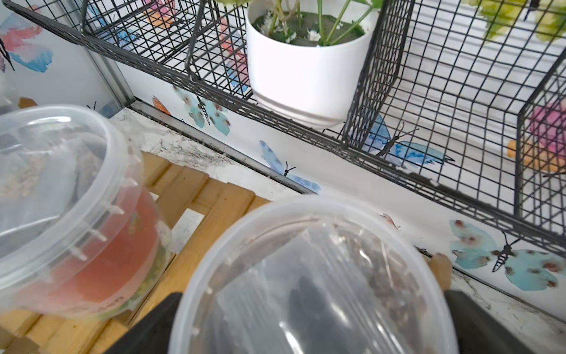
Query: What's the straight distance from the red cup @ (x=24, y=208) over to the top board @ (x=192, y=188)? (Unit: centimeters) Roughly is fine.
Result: 8 cm
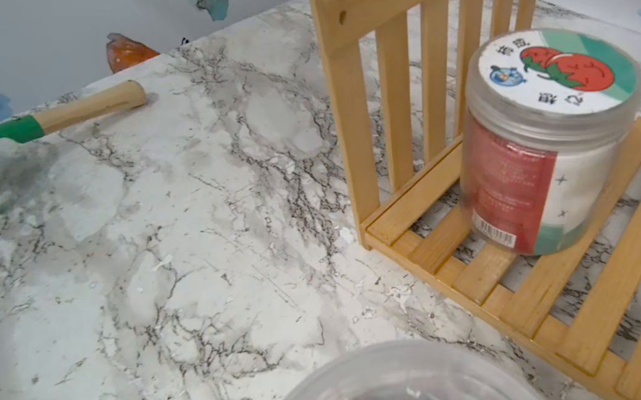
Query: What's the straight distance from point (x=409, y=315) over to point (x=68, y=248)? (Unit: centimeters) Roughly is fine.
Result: 24 cm
